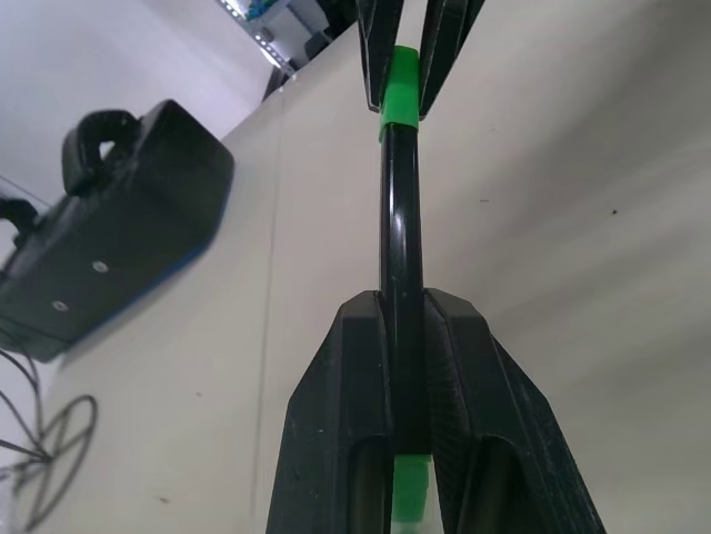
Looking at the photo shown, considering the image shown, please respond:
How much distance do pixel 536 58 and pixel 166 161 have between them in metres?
0.38

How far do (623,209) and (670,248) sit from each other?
29 millimetres

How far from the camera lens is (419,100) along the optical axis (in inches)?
4.89

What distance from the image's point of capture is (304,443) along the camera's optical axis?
6.2cm

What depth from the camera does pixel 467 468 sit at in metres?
0.06

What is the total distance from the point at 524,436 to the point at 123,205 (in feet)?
1.55

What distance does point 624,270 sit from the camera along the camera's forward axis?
174 millimetres

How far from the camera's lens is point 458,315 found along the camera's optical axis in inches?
3.13

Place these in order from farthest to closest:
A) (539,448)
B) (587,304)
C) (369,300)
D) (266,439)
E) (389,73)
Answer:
(266,439), (587,304), (389,73), (369,300), (539,448)

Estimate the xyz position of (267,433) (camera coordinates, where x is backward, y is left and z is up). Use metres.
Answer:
(-0.263, 0.054, -0.098)

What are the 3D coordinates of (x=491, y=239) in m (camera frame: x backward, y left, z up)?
(-0.228, -0.070, 0.016)

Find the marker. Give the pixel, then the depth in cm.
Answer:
(400, 234), 10.0 cm

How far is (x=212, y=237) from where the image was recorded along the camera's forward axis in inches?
19.63

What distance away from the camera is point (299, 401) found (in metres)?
0.07

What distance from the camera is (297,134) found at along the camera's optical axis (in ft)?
1.67

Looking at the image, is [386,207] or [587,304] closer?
[386,207]
